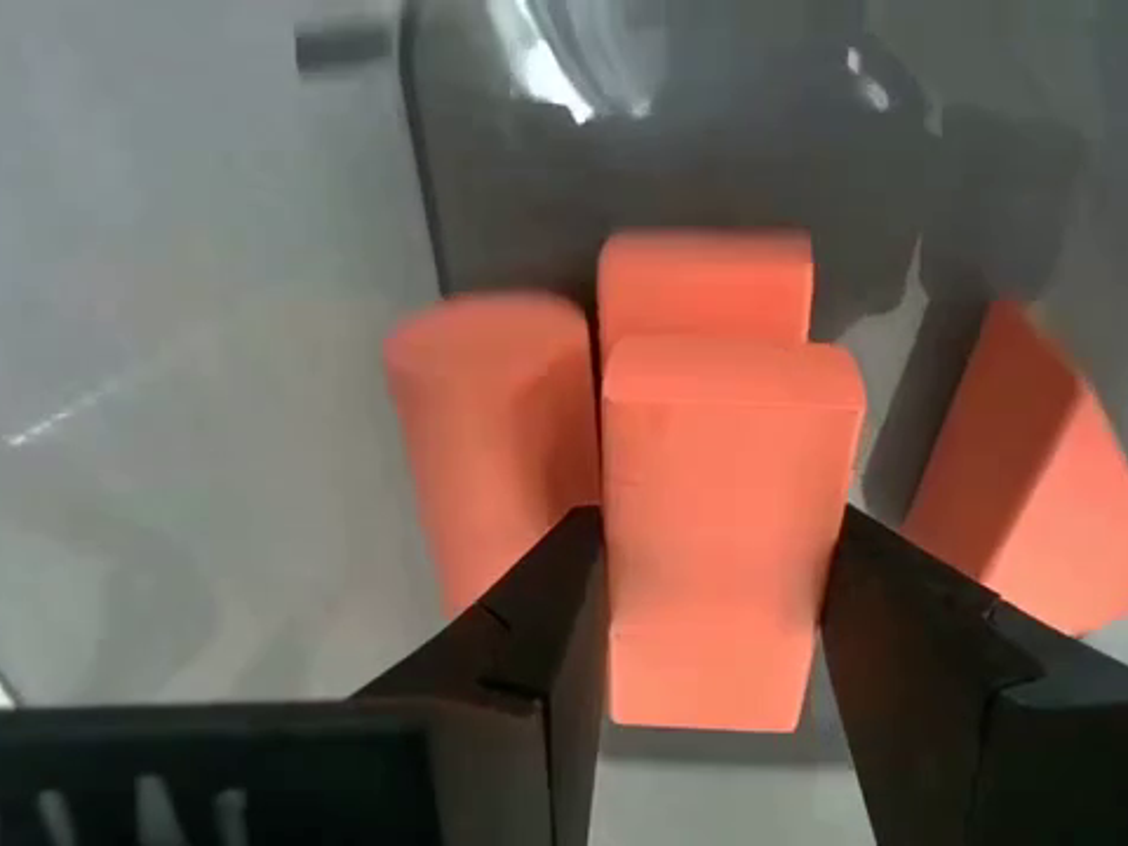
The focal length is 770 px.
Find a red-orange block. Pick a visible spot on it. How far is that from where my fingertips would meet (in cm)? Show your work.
Where the fingertips would meet: pixel (729, 551), depth ≈ 10.9 cm
Red-orange block: pixel (732, 412), depth ≈ 8.5 cm
Forward = object depth - fingertip depth = 8.5 - 10.9 = -2.4 cm
Right of the fingertips ≈ -0.2 cm
Down from the fingertips ≈ -1.9 cm
Total distance = √(forward² + right² + down²) = √((-2.4)² + (-0.2)² + (-1.9)²) = 3.1 cm
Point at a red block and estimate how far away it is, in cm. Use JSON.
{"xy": [1028, 508], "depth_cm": 10.7}
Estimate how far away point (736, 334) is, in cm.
10.1
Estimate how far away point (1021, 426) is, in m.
0.111
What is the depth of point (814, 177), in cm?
11.8
